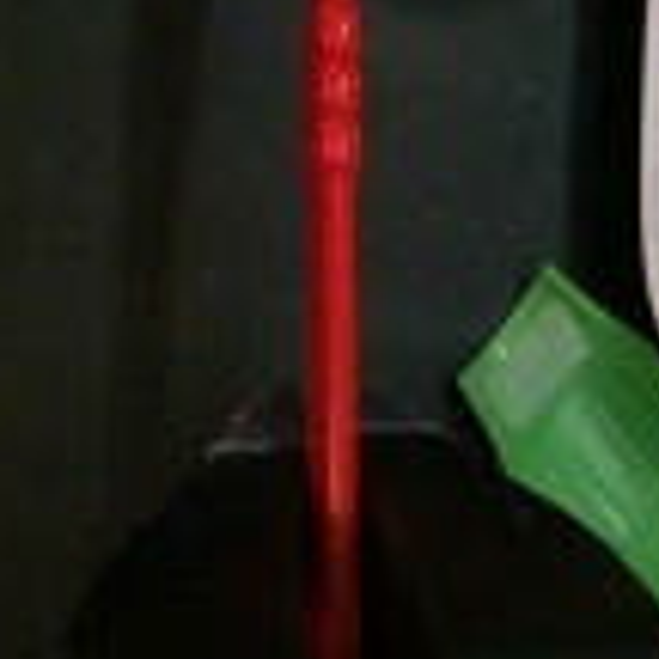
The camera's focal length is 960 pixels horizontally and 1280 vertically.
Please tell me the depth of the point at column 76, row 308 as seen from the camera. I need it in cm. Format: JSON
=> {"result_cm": 19.3}
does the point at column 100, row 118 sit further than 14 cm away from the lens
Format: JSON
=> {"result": true}
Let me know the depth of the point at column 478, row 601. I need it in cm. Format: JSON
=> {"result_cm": 8.2}
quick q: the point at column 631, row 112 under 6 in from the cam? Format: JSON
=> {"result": false}
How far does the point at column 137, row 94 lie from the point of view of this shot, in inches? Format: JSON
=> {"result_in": 7.7}
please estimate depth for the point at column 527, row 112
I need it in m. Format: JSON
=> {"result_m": 0.194}
